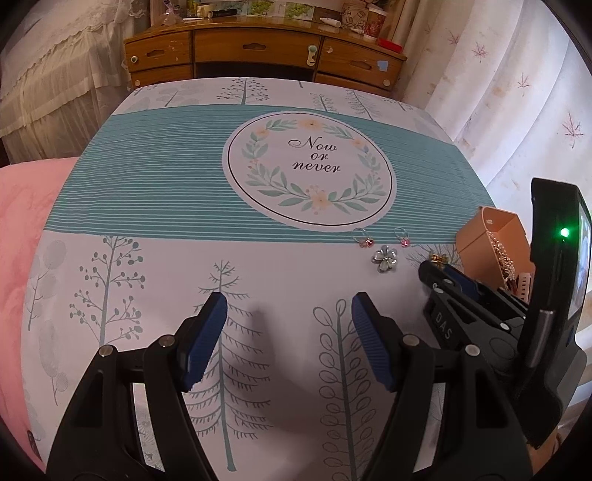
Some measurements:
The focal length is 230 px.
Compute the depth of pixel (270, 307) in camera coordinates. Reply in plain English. Pixel (270, 307) has a depth from the camera of 15.3 cm.
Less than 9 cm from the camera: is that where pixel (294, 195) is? no
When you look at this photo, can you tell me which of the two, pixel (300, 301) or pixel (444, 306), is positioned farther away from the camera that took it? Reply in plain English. Depth comparison of pixel (300, 301) and pixel (444, 306): the farther is pixel (300, 301).
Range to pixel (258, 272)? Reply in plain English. Pixel (258, 272) lies at roughly 16.5 cm from the camera.
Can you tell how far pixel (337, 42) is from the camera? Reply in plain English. From where the picture was taken, pixel (337, 42) is about 59.9 cm away.
